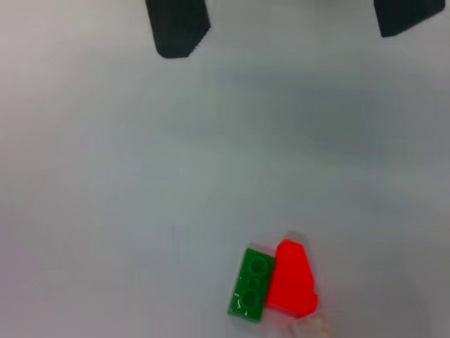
1. How long does the red block measure from end to end? No need to be exact. Spell it out.
Three centimetres
2. How wide do my fingers need to spread to hold the red block? No need to be exact. Spell it out.
Two centimetres
3. what depth is the red block at
No need to be exact. Spell it out.
Twenty centimetres
